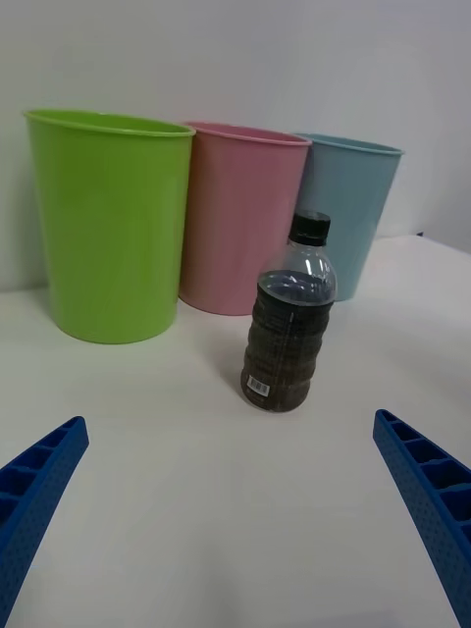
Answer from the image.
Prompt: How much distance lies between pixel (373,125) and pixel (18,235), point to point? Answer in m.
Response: 0.64

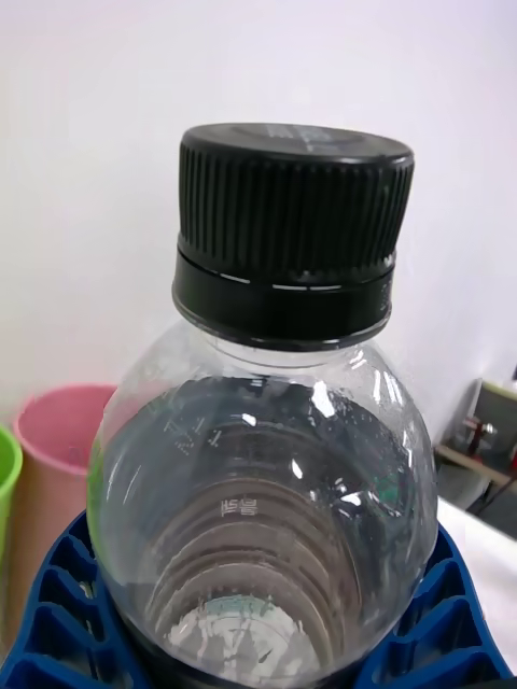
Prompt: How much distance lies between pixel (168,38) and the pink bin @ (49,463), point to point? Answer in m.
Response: 0.37

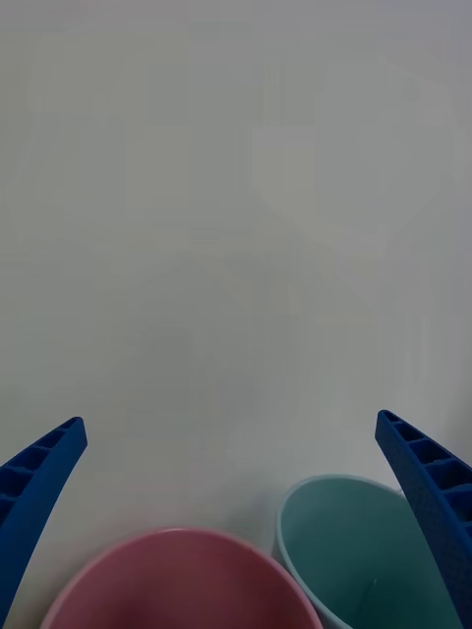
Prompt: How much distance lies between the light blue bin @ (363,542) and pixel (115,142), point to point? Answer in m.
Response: 0.41

